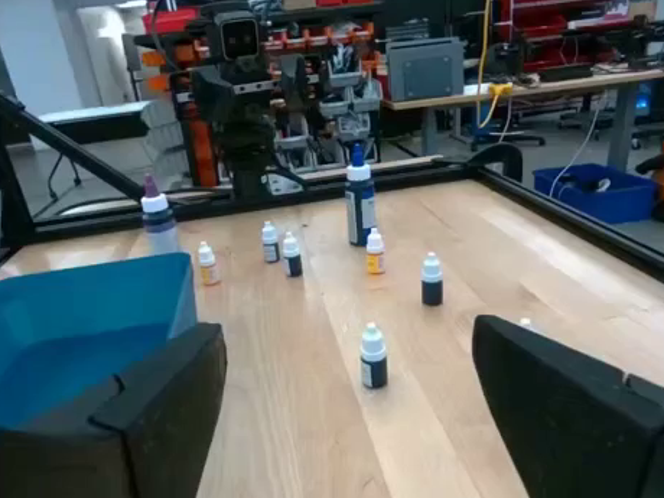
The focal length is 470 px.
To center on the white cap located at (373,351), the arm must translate right.
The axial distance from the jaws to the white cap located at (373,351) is seven inches.
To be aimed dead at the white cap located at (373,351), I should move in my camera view down.
